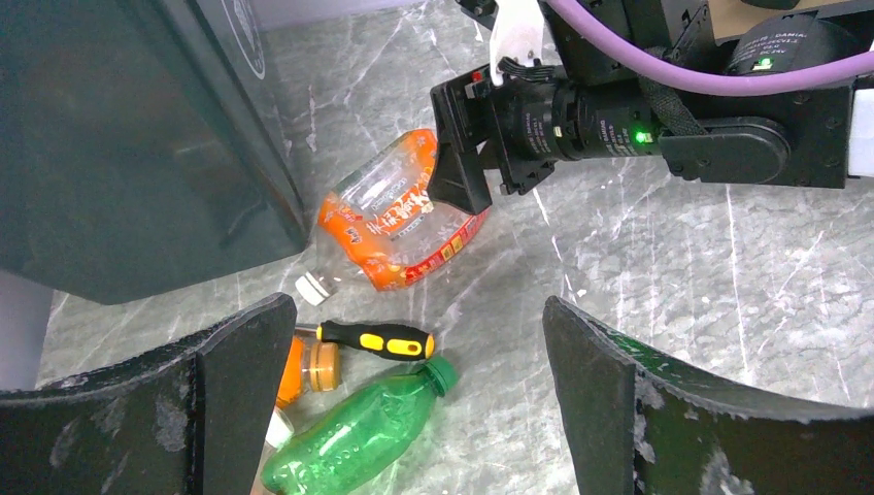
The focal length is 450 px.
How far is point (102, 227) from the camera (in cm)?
31.6
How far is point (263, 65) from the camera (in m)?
0.384
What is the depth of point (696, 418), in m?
0.061
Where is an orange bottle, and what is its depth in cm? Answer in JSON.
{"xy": [310, 373], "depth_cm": 35.7}
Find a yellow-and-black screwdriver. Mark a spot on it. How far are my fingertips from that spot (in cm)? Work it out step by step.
Where the fingertips would meet: pixel (417, 302), depth ~ 14.9 cm
Yellow-and-black screwdriver: pixel (396, 340), depth ~ 37.6 cm
Ahead = object depth - fingertip depth = 37.6 - 14.9 = 22.7 cm
Right of the fingertips ~ -2.7 cm
Down from the fingertips ~ 5.9 cm
Straight-line distance = sqrt(ahead**2 + right**2 + down**2) = sqrt(22.7**2 + (-2.7)**2 + 5.9**2) = 23.6 cm
